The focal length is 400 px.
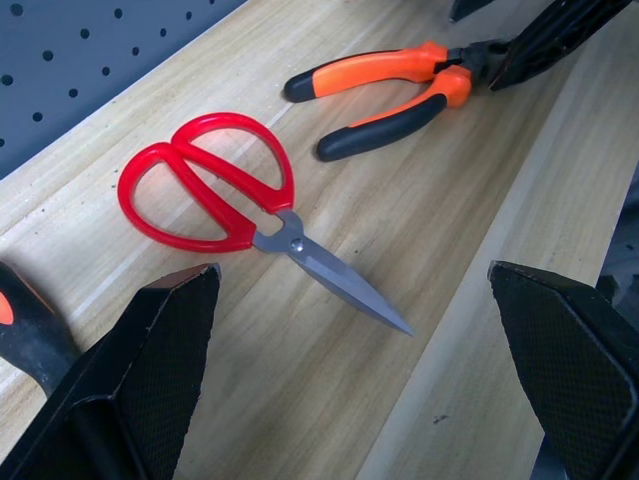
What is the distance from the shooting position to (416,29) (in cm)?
29.2

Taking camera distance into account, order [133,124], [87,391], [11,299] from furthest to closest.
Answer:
1. [133,124]
2. [11,299]
3. [87,391]

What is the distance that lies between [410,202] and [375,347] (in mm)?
85

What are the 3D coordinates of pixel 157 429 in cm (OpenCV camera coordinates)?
(-2.7, 3.2, 6.6)

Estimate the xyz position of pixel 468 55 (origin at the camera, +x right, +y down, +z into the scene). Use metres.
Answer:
(0.093, -0.116, 0.240)

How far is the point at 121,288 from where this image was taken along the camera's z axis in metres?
0.186

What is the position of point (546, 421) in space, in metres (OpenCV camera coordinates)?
(0.045, 0.035, 0.077)

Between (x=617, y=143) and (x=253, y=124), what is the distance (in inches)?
8.76

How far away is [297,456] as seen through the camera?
158mm

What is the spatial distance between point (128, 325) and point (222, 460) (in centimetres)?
11.5

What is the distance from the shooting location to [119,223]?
20.3cm

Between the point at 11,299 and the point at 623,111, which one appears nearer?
the point at 11,299

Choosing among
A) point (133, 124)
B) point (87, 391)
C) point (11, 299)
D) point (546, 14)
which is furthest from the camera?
point (133, 124)

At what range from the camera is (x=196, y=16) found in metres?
0.273

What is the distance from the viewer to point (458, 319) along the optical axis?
0.616 ft

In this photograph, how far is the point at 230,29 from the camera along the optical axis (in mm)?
287

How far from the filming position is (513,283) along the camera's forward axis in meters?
0.093

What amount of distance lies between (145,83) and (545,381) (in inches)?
10.78

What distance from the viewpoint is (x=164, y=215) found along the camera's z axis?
0.207 metres

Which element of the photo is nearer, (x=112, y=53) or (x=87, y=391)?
(x=87, y=391)

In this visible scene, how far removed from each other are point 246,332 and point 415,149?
0.480 feet

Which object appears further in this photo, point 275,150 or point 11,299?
point 275,150

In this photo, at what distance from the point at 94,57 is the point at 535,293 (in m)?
0.260
